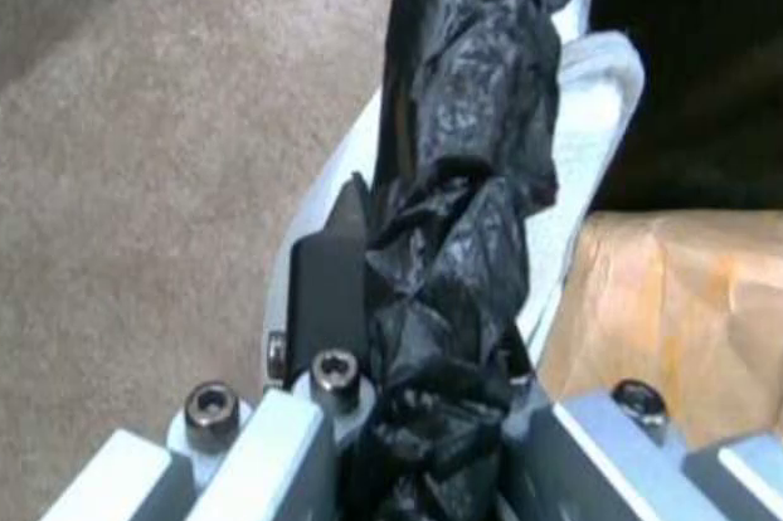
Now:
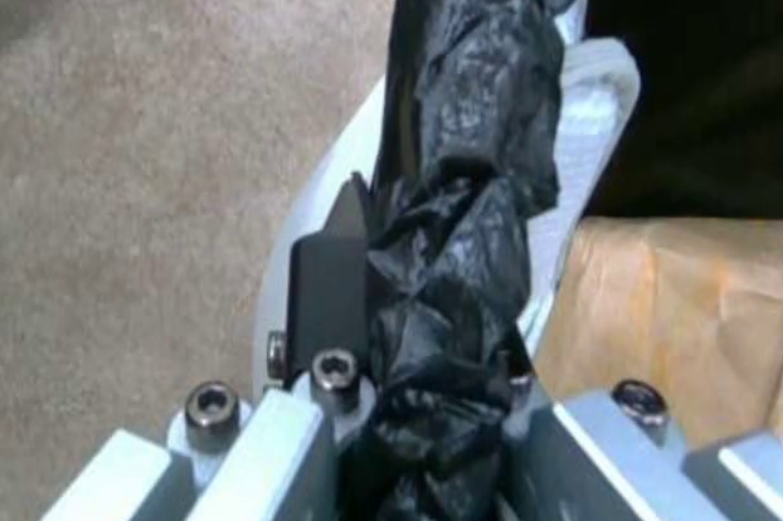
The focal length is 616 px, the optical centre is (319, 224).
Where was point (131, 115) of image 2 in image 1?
[171, 117]
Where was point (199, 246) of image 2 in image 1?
[237, 248]
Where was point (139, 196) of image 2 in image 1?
[179, 198]
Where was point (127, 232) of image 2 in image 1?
[168, 233]
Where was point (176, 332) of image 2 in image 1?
[215, 334]
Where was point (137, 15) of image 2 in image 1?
[178, 19]
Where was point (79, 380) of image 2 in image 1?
[121, 378]
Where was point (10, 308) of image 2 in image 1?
[55, 306]
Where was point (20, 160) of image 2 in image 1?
[65, 160]
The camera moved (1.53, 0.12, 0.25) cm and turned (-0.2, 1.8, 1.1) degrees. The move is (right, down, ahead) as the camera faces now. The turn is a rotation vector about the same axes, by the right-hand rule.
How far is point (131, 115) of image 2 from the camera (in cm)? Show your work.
In image 1: (171, 117)
Lens distortion: small, but non-square pixels can throw off triangulation
Estimated depth ≈ 52.6 cm
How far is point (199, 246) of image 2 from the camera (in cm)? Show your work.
In image 1: (237, 248)
Lens distortion: small
Without the rotation = (237, 248) rotated by (0.2, -1.8, -1.1) degrees = (218, 248)
Disparity in x = 218 − 199 = 19 px
Pixels from centre = 218 − 319 = -101 px
Depth = (focal length × move right − pixels from centre × move ahead) / disparity = (616 × 1.53 − (-101) × 0.25) / 19 = (942.48 − (-25.25)) / 19 = 967.73 / 19 = 50.9 cm
